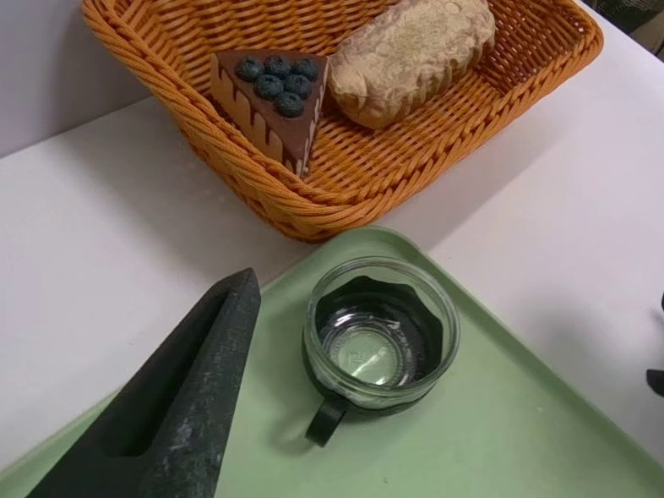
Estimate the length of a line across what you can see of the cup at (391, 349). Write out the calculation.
Physical span ≈ 7.7 cm
Endpoints: (303, 352), (457, 348)
Apparent span = √((457 - 303)² + (352 - 348)²) = 154 px
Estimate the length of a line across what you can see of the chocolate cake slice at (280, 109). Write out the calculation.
Physical span ≈ 6.6 cm
Endpoints: (214, 98), (319, 117)
Apparent span = √((319 - 214)² + (117 - 98)²) = 107 px
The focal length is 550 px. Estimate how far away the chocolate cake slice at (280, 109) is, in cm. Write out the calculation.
Depth = focal length · physical span / apparent span = 550 · 6.6 / 107 = 33.9 cm
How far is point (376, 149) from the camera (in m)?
0.384
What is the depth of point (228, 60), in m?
0.313
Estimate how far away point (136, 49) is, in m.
0.271
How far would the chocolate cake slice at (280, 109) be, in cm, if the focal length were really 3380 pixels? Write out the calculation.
Depth = focal length · physical span / apparent span = 3380 · 6.6 / 107 = 208.5 cm
